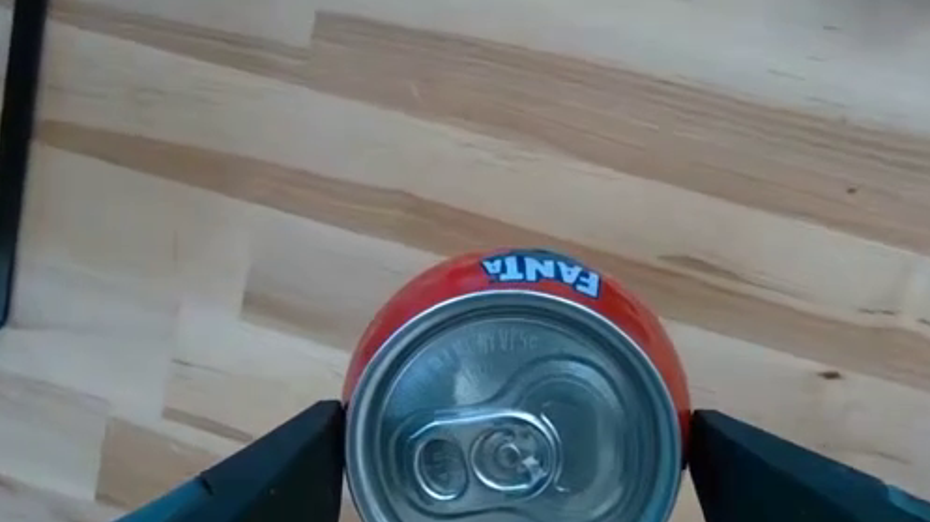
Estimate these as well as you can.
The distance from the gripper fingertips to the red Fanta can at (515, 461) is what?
1.1 centimeters

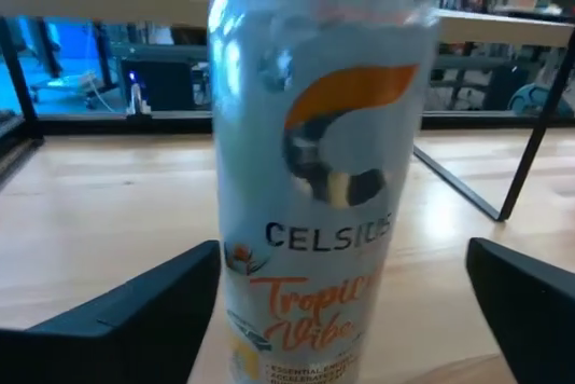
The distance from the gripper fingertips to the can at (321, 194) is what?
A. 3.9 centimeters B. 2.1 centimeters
A. 3.9 centimeters

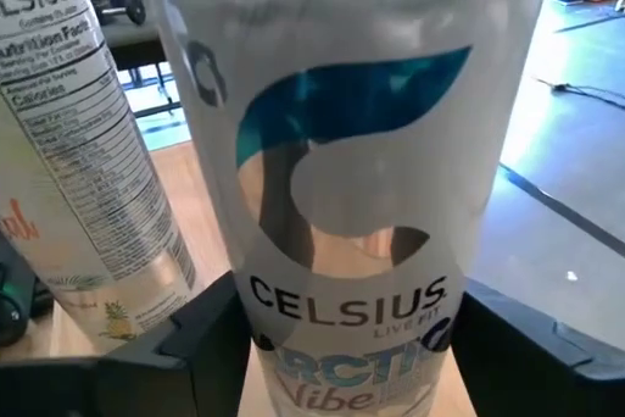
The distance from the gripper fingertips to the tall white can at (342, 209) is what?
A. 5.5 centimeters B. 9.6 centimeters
A. 5.5 centimeters

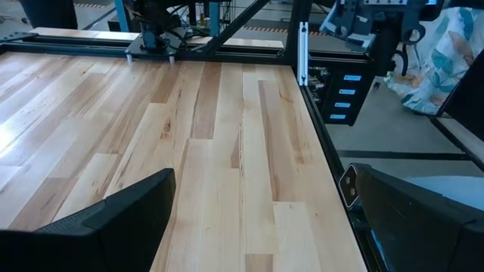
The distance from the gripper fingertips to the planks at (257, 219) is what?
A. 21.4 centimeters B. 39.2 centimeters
A. 21.4 centimeters

